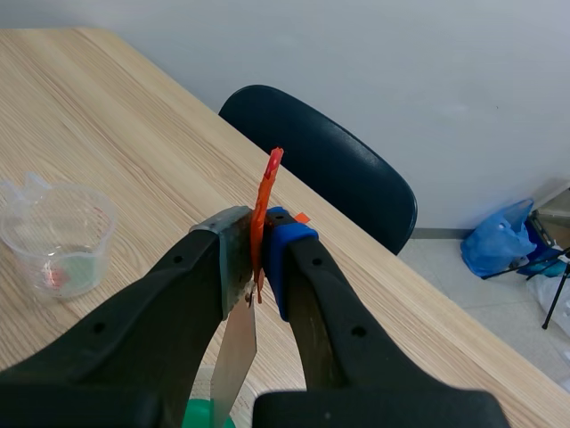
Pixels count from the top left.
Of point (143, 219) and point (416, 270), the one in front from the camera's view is point (143, 219).
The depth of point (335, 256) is 51.9 centimeters.
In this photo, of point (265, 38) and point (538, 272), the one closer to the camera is point (265, 38).
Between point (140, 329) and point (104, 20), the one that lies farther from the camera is point (104, 20).
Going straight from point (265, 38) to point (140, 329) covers 92.3 centimeters.
